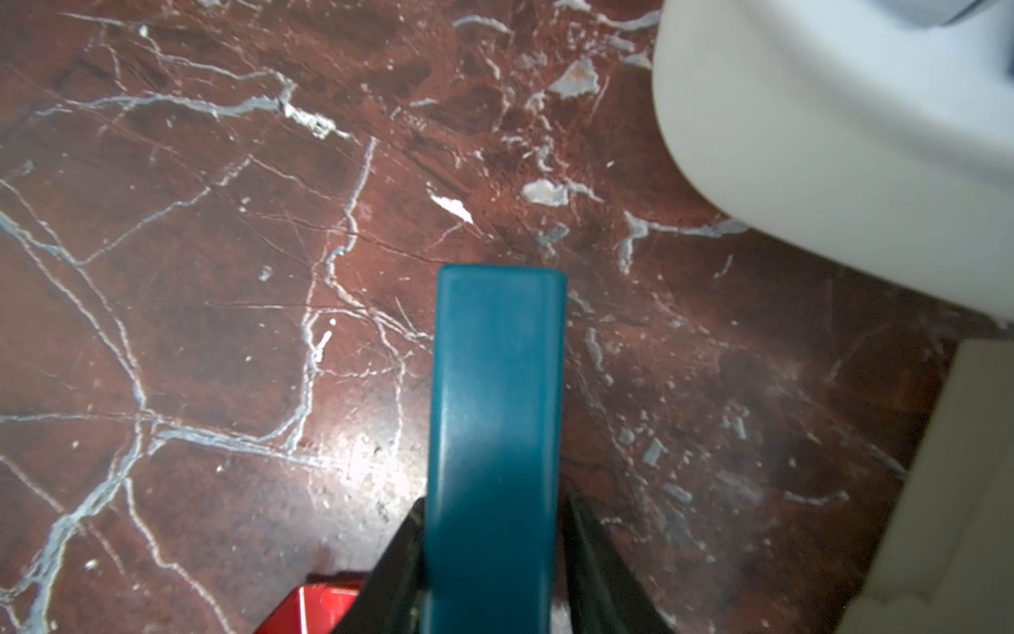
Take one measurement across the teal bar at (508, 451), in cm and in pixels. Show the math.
True size ≈ 2.6 cm
Endpoints: (430, 448), (558, 454)
Size in the image = √((558 - 430)² + (454 - 448)²) = 128 px
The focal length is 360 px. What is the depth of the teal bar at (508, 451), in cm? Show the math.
Depth = focal length × true size / size in the image = 360 × 2.6 / 128 = 7.3 cm
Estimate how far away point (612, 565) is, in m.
0.07
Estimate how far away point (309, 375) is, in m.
0.11
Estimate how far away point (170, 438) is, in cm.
11.4
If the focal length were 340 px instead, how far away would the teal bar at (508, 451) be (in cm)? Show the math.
Depth = focal length × true size / size in the image = 340 × 2.6 / 128 = 6.9 cm
